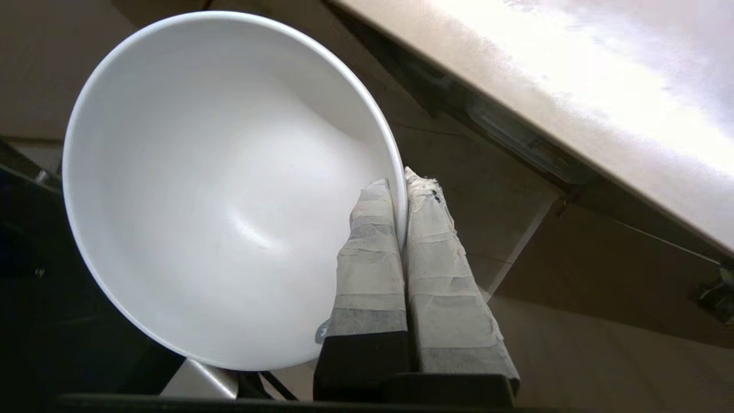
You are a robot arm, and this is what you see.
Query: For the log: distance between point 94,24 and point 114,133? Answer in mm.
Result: It's about 1192 mm.
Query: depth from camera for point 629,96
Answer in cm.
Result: The depth is 17.4 cm.
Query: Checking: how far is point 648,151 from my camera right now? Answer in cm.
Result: About 17.4 cm from the camera.
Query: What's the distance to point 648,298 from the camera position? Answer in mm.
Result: Roughly 416 mm from the viewpoint.
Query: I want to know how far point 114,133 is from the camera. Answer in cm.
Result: About 13.3 cm from the camera.
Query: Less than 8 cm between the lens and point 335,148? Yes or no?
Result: No.
